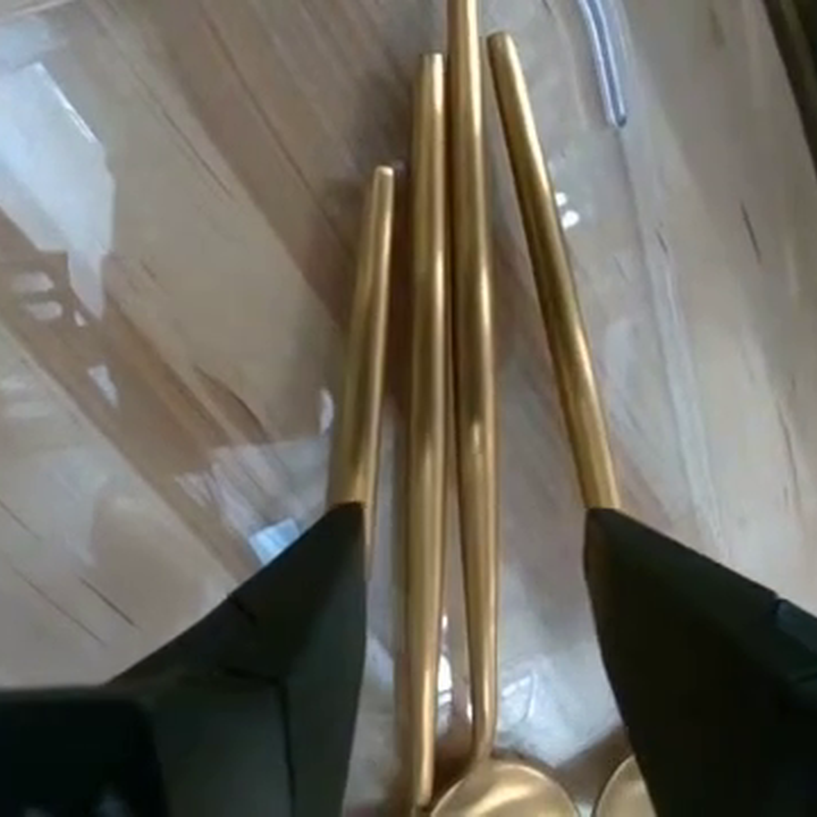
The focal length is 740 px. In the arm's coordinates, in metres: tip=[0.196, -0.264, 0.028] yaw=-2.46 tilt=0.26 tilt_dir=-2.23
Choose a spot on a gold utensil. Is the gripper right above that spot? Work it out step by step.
Gold utensil: at (423, 545)
Spot straight below the gripper: (445, 463)
Gap right in the image ≈ -0.004 m
Gap up in the image ≈ -0.017 m
Image right, in the arm's axes = (cos(yaw), sin(yaw)) = (cos(-2.46), sin(-2.46)) = (-0.777, -0.630)
Image up, in the arm's axes = (-sin(yaw), cos(yaw)) = (0.630, -0.777)
Move = gap right * image right + gap up * image up = -0.004 * (-0.777, -0.630) + (-0.017) * (0.630, -0.777) = (-0.008, 0.016) m
New position = tip + move = (0.196, -0.264) + (-0.008, 0.016) = (0.188, -0.248) m
Distance to move = sqrt((-0.008)^2 + 0.016^2) = 0.018 m
Lined up (within 0.02 m)? 0.018 < 0.02, so yes
